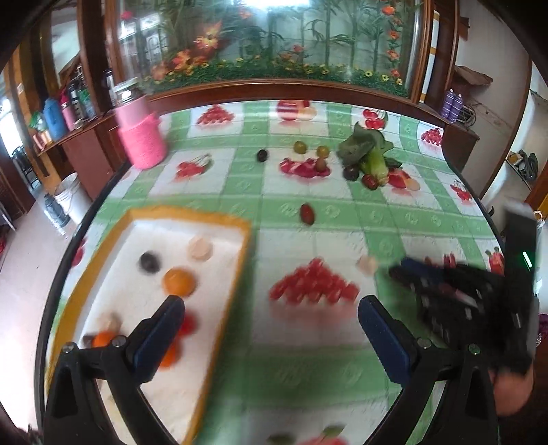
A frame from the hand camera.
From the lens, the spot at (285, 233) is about 25.3 cm away.
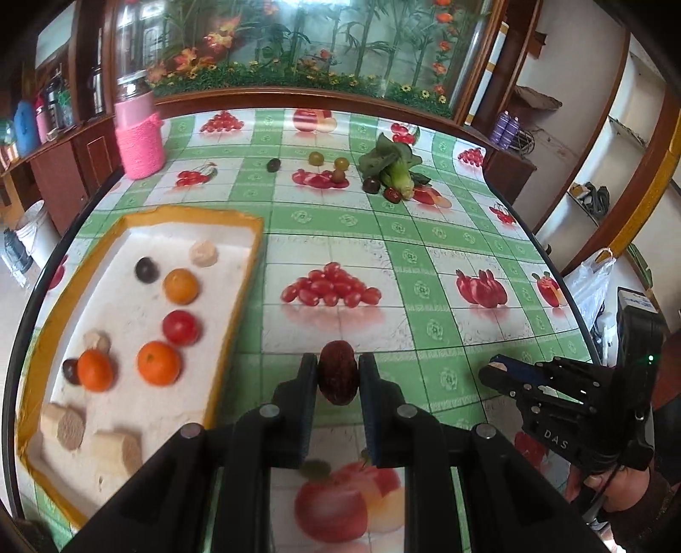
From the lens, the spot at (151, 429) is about 13.9 cm away.
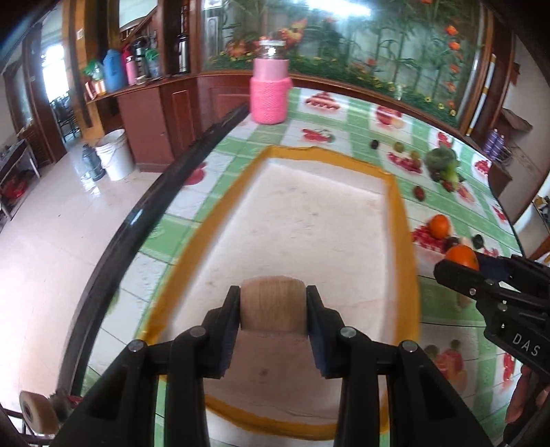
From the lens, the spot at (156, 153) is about 131.1 cm away.
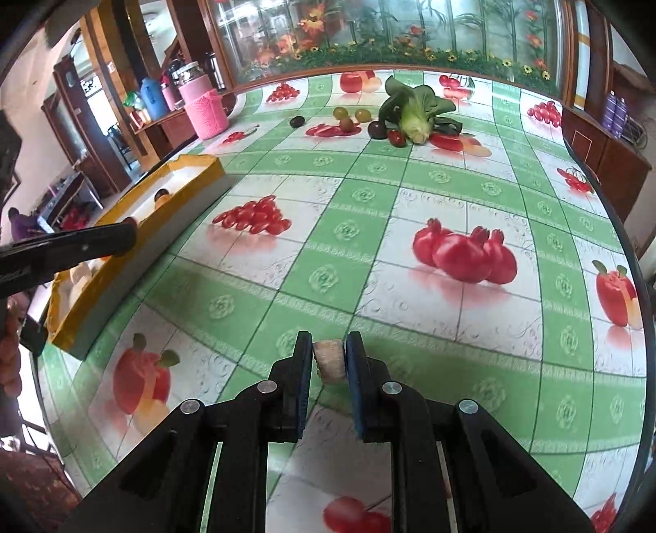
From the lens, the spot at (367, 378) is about 8.5 cm away.
